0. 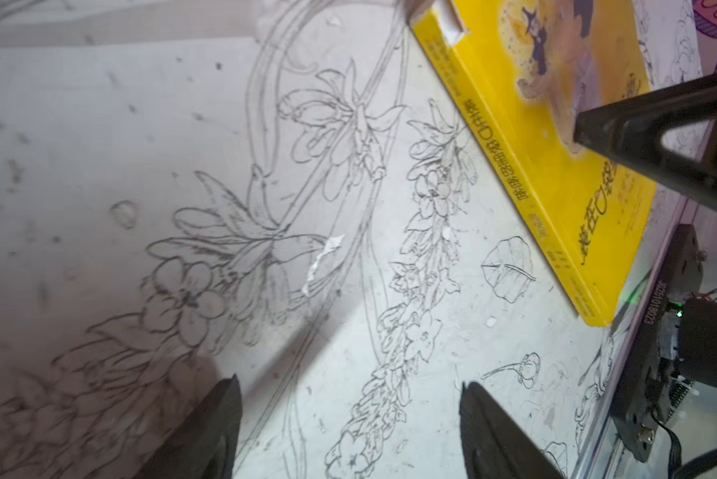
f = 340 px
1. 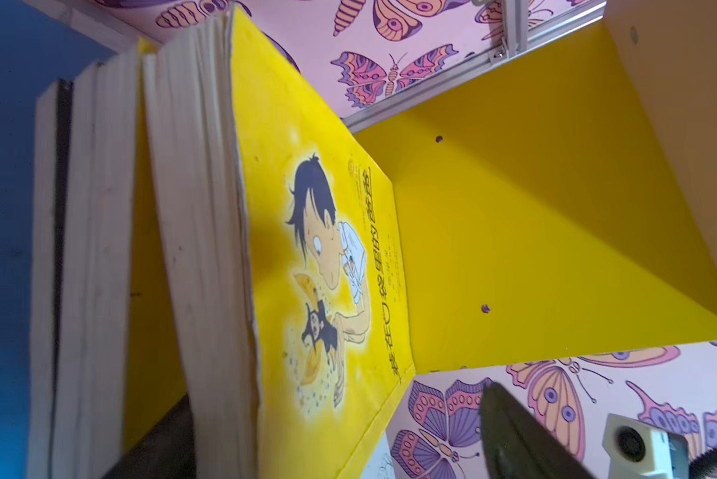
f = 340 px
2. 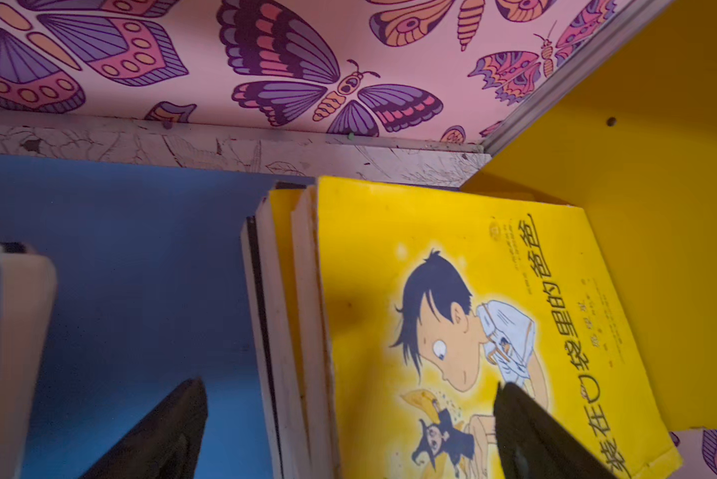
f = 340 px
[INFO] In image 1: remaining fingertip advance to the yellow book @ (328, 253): 0.050 m.
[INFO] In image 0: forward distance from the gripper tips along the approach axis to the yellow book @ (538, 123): 0.099 m.
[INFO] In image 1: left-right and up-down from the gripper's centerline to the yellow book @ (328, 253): 0.006 m to the left, then 0.014 m up.
